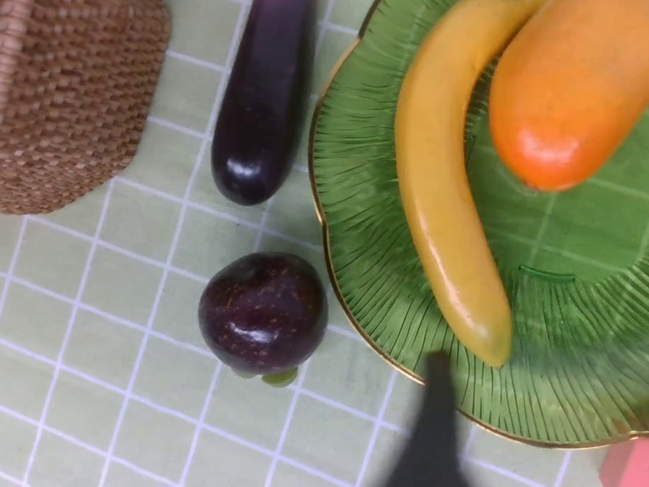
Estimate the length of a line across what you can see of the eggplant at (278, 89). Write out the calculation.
True size ~ 4.1 cm
Endpoints: (228, 79), (307, 96)
Size in pixels = sqrt((307 - 228)**2 + (96 - 79)**2) = 81 px
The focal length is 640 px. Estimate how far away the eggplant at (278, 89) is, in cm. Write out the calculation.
Distance from the camera = focal length * true size / size in pixels = 640 * 4.1 / 81 = 32.4 cm
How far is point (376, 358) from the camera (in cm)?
35.6
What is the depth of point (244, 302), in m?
0.306
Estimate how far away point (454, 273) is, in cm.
30.2
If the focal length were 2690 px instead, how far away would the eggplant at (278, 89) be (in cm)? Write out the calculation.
Distance from the camera = focal length * true size / size in pixels = 2690 * 4.1 / 81 = 136.2 cm
